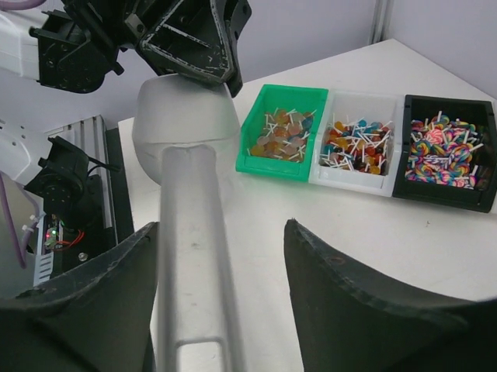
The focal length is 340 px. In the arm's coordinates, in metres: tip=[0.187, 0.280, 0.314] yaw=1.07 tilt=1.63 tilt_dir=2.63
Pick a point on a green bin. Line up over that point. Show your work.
Green bin: at (267, 166)
Going straight down, the gripper lands: below the image
Gap right in the image: about 0.031 m
Gap up in the image: about 0.303 m
Image right, in the arm's axes = (cos(yaw), sin(yaw)) = (cos(1.07), sin(1.07)) = (0.480, 0.877)
Image up, in the arm's axes = (-sin(yaw), cos(yaw)) = (-0.877, 0.480)
Move = gap right * image right + gap up * image up = 0.031 * (0.480, 0.877) + 0.303 * (-0.877, 0.480) = (-0.251, 0.173) m
Target = tip + move = (0.187, 0.280) + (-0.251, 0.173) = (-0.064, 0.453) m
Length of the move = sqrt((-0.251)^2 + 0.173^2) = 0.305 m
Lined up before moving (within 0.02 m)? 0.305 >= 0.02, so no
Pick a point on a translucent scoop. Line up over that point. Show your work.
Translucent scoop: at (185, 116)
Going straight down, the gripper lands: below the image
Gap right in the image: about -0.022 m
Gap up in the image: about 0.077 m
Image right, in the arm's axes = (cos(yaw), sin(yaw)) = (cos(1.07), sin(1.07)) = (0.480, 0.877)
Image up, in the arm's axes = (-sin(yaw), cos(yaw)) = (-0.877, 0.480)
Move = gap right * image right + gap up * image up = -0.022 * (0.480, 0.877) + 0.077 * (-0.877, 0.480) = (-0.078, 0.018) m
Target = tip + move = (0.187, 0.280) + (-0.078, 0.018) = (0.109, 0.298) m
Length of the move = sqrt((-0.078)^2 + 0.018^2) = 0.080 m
Lined up before moving (within 0.02 m)? 0.080 >= 0.02, so no
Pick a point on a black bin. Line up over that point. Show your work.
Black bin: at (439, 197)
Going straight down, the gripper lands: below the image
Gap right in the image: about 0.260 m
Gap up in the image: about 0.214 m
Image right, in the arm's axes = (cos(yaw), sin(yaw)) = (cos(1.07), sin(1.07)) = (0.480, 0.877)
Image up, in the arm's axes = (-sin(yaw), cos(yaw)) = (-0.877, 0.480)
Move = gap right * image right + gap up * image up = 0.260 * (0.480, 0.877) + 0.214 * (-0.877, 0.480) = (-0.063, 0.331) m
Target = tip + move = (0.187, 0.280) + (-0.063, 0.331) = (0.124, 0.611) m
Length of the move = sqrt((-0.063)^2 + 0.331^2) = 0.337 m
Lined up before moving (within 0.02 m)? 0.337 >= 0.02, so no
